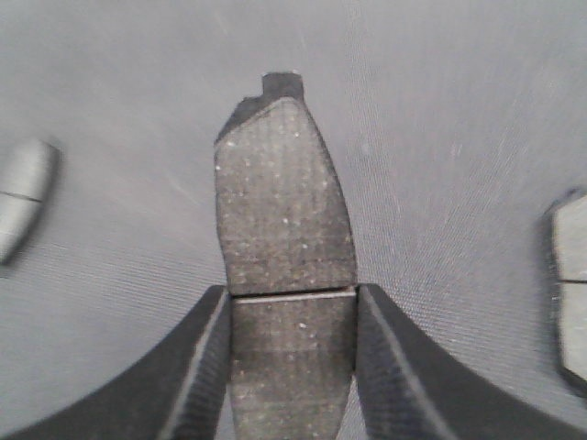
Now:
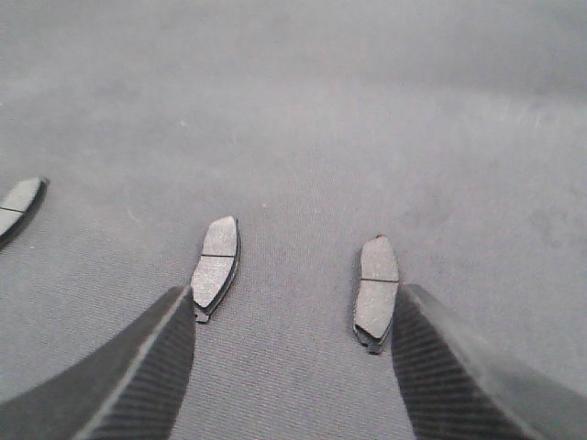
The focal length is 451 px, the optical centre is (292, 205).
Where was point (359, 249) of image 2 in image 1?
[544, 218]
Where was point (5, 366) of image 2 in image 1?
hidden
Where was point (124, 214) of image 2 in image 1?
[167, 184]
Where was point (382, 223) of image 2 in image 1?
[575, 162]
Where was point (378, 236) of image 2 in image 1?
[573, 190]
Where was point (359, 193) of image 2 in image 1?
[526, 109]
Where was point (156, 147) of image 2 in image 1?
[191, 69]
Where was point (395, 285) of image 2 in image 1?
out of view
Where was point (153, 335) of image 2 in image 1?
on the gripper
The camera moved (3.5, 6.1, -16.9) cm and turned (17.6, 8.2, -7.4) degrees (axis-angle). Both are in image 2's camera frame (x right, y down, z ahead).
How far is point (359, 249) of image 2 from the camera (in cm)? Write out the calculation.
In image 1: (544, 218)
Lens distortion: small
Without the rotation = (544, 218) rotated by (-17.6, -8.2, 7.4) degrees = (466, 386)
Parallax in y = 386 - 249 = 137 px
Pixels from centre = 386 - 205 = 181 px
Depth = (focal length * move down - pixels from centre * move ahead) / parallax = (451 * 6.1 - 181 * (-16.9)) / 137 = (2751.1 - (-3058.9)) / 137 = 5810 / 137 = 42.4 cm
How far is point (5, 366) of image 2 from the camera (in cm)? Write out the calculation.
In image 1: hidden, so can't triangulate
Estimated depth: about 38.1 cm
